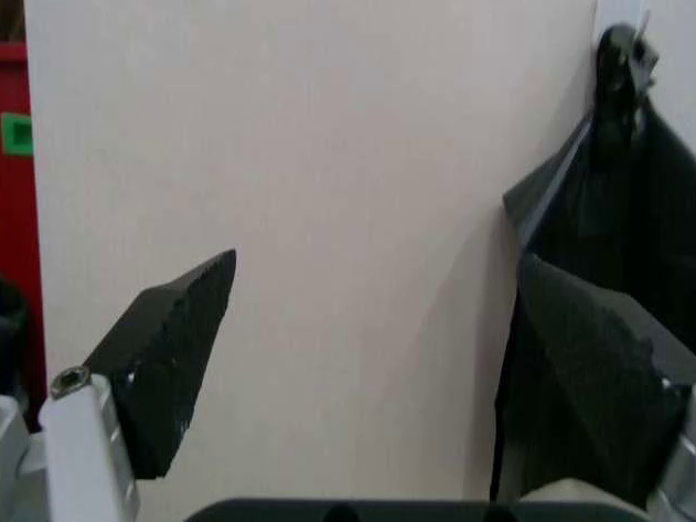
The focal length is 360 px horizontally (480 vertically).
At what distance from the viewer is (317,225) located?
0.394 metres

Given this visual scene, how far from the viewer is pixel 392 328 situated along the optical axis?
0.409 meters

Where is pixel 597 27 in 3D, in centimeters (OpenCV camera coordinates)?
(26.8, -18.8, 38.1)

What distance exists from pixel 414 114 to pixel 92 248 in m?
0.367

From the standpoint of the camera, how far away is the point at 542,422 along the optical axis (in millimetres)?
403

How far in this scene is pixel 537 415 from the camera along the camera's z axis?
39.9 centimetres

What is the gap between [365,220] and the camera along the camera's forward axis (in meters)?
0.396

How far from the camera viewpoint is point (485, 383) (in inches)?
16.79

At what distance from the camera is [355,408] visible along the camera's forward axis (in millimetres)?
416

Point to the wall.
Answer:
(383, 362)

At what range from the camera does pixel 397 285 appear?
1.327ft

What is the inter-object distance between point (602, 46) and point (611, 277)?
0.187 m

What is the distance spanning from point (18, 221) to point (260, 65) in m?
0.378

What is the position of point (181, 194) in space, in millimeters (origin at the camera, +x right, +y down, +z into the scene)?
(-179, -53, 382)

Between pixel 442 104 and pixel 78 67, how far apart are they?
1.259 ft
